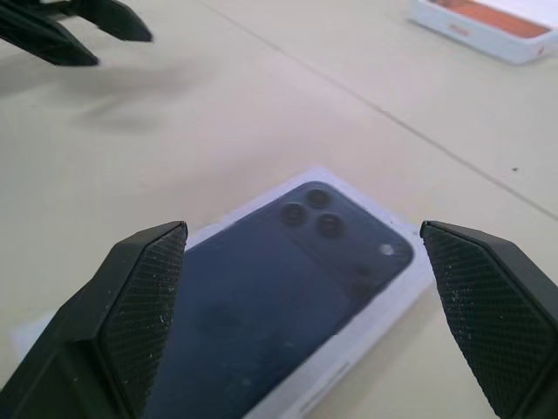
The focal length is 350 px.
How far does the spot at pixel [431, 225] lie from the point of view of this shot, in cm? About 9.9 centimetres from the camera.
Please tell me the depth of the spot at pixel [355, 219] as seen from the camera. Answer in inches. It's 7.2 inches away.
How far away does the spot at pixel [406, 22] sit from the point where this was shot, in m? The depth is 0.428 metres.
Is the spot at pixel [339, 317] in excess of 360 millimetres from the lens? no
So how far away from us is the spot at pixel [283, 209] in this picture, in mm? 186 millimetres or so.
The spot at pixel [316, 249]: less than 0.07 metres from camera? no
